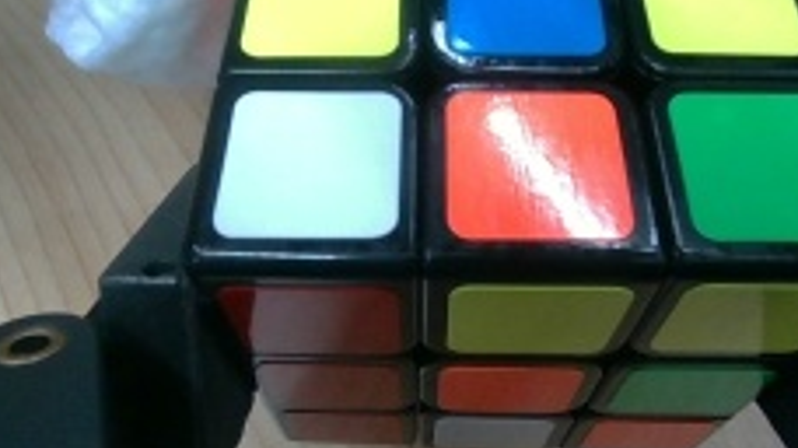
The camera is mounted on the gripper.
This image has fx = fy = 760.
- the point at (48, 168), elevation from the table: 0.0 centimeters.
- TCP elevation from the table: 4.9 centimeters.
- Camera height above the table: 14.2 centimeters.
